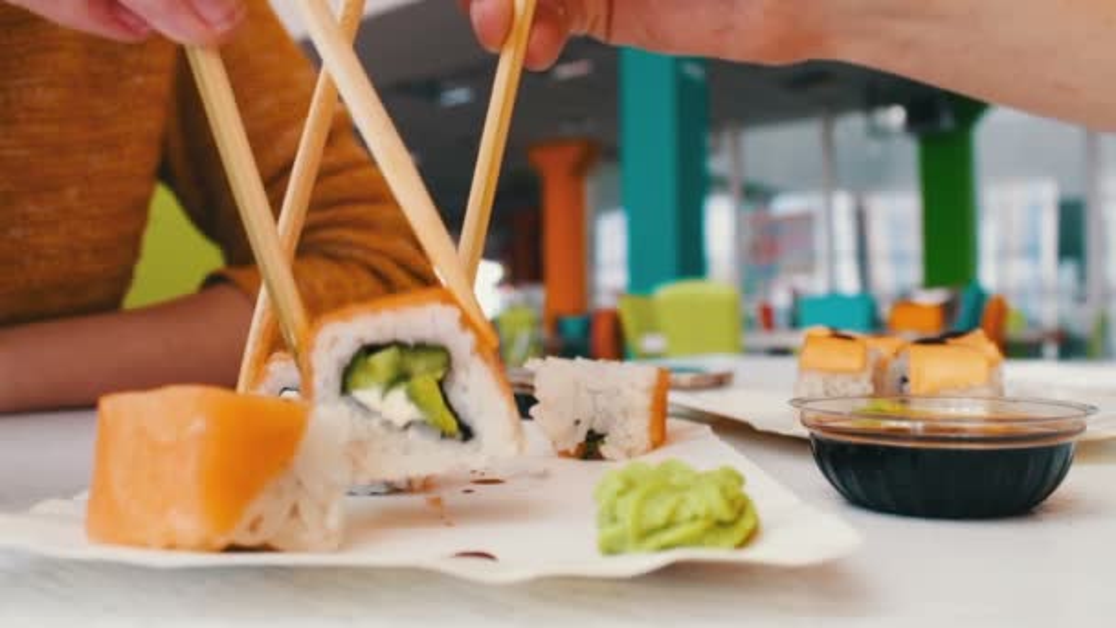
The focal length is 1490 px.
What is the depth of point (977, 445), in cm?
36.3
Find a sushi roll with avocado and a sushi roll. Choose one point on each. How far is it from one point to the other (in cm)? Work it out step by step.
Sushi roll with avocado: pixel (412, 388), depth: about 35.9 cm
Sushi roll: pixel (215, 472), depth: about 31.3 cm
Difference in the image plane: about 4.0 cm
Depth difference = 35.9 - 31.3 = 4.6 cm
Straight-line distance = sqrt(difference in the image plane^2 + depth difference^2) = sqrt(4.0^2 + 4.6^2) = 6.1 cm
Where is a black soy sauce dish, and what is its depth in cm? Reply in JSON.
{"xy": [942, 452], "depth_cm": 36.4}
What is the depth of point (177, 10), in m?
0.378
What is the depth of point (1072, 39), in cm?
50.5
